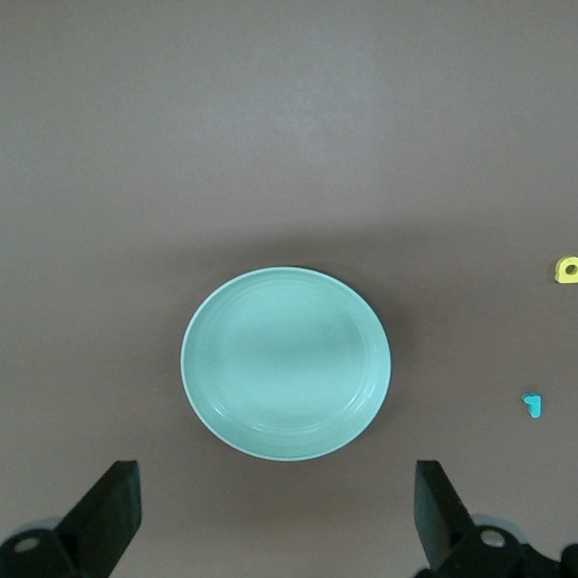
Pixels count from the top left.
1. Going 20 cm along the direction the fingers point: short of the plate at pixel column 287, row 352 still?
yep
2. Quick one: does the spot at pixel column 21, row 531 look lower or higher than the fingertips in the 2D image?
lower
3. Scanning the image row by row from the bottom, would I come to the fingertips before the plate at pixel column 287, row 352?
yep
